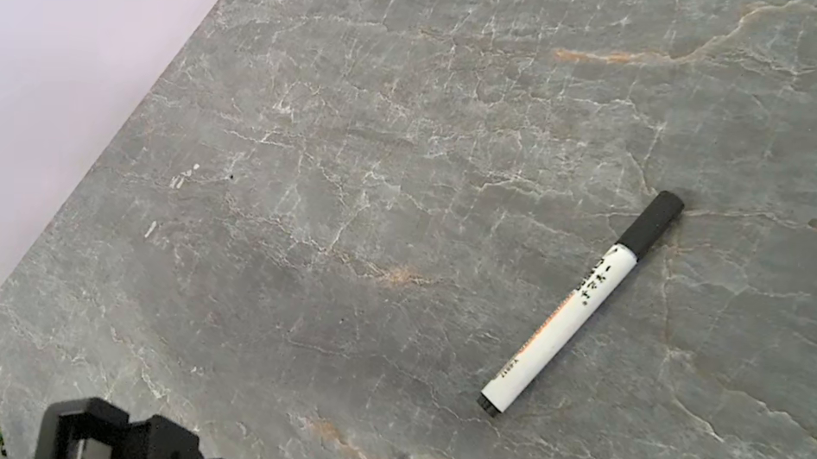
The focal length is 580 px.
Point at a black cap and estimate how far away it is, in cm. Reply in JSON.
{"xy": [666, 205], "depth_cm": 28.7}
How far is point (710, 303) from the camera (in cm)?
27.1
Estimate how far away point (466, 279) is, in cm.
34.3
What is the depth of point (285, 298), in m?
0.41
